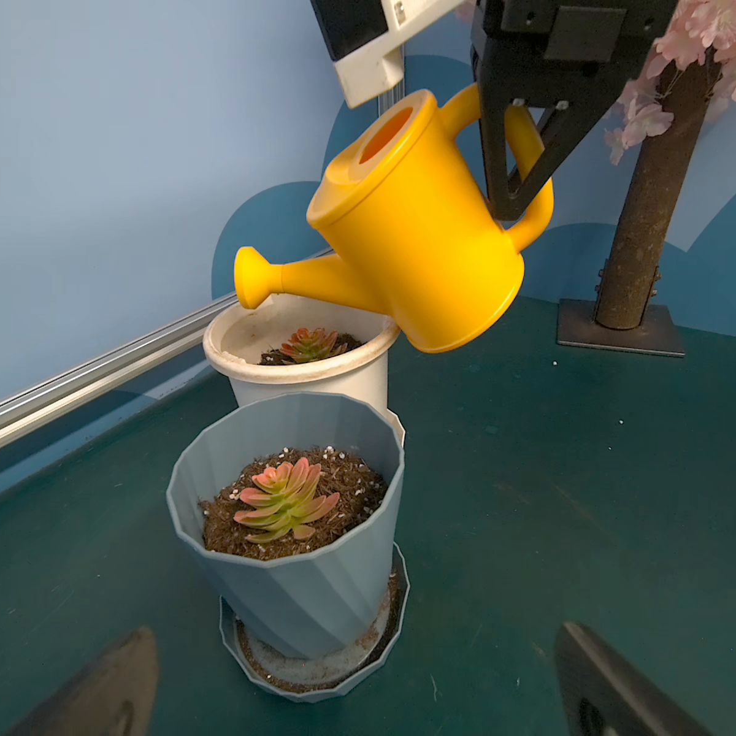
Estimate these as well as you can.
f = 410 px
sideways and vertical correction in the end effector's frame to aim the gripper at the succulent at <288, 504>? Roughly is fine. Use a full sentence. In the end effector's frame, pointing the fingers straight at the succulent at <288, 504> calls for a shift of 4cm to the left and 8cm down.
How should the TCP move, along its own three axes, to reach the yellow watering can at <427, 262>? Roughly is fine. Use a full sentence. Measured from the fingertips in the gripper frame, the yellow watering can at <427, 262> lies 4cm to the right, 5cm up and 18cm forward.
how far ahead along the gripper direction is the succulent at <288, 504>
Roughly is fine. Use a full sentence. Only counting the approach direction, the succulent at <288, 504> is forward of the fingertip plane by 13cm.
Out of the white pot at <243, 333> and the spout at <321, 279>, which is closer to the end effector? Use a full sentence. Of the white pot at <243, 333> and the spout at <321, 279>, the fingers are closer to the spout.
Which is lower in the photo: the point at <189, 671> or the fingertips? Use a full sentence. The point at <189, 671> is lower in the photo.
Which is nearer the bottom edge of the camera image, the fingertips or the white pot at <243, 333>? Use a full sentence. The fingertips are nearer the bottom of the camera image than the white pot at <243, 333>.
